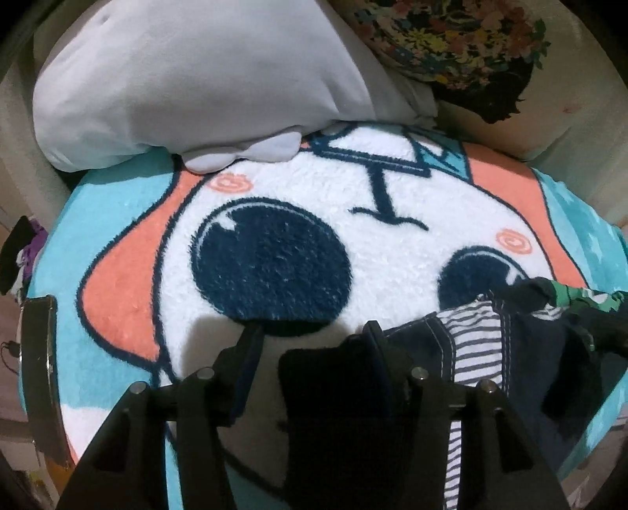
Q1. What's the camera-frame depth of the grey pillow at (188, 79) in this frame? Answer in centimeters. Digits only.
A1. 10.6

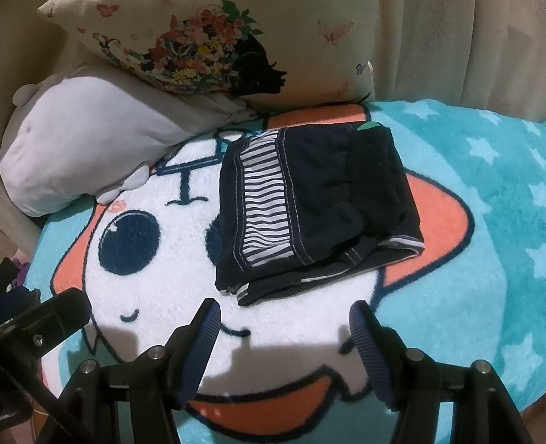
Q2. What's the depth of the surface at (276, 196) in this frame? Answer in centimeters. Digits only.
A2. 20.1

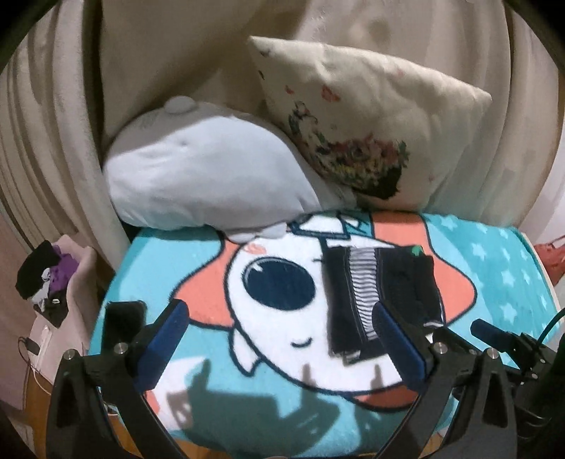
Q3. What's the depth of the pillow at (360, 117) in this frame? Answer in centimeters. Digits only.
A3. 24.7

